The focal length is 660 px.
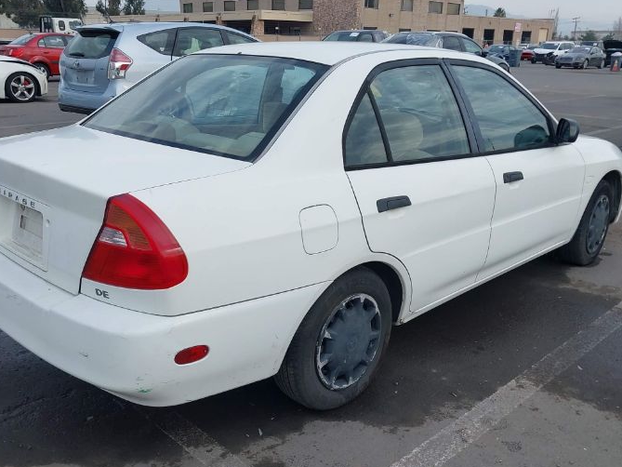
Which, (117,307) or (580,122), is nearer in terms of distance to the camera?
(117,307)

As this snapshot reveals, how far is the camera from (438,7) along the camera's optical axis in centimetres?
7557

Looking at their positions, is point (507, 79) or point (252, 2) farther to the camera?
point (252, 2)

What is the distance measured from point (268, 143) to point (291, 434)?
1304 mm

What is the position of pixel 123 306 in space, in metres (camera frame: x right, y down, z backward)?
(-0.69, 0.27, -2.39)

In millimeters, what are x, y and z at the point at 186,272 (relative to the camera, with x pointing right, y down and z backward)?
(-447, 138, -2341)

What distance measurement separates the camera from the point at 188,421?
3.03 m

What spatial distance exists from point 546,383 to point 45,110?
12.3m

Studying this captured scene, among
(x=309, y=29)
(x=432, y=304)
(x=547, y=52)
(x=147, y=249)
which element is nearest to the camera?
(x=147, y=249)

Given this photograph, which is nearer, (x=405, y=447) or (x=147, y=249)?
(x=147, y=249)

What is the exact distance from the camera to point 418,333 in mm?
4070

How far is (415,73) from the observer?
11.6 ft

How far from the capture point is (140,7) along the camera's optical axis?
243 ft

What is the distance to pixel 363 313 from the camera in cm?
311

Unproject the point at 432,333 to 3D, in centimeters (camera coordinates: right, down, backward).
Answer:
(75, 62, -407)

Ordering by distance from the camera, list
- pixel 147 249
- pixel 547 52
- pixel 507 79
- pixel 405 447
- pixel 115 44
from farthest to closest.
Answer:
pixel 547 52 > pixel 115 44 > pixel 507 79 > pixel 405 447 > pixel 147 249

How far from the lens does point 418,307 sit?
3.48 metres

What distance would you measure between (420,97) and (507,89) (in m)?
0.95

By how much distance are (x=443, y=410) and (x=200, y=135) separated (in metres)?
1.76

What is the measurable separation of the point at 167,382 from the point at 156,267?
0.45 meters

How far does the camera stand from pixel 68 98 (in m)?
10.3

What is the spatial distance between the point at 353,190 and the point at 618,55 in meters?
42.4

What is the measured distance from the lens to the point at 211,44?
36.4 ft
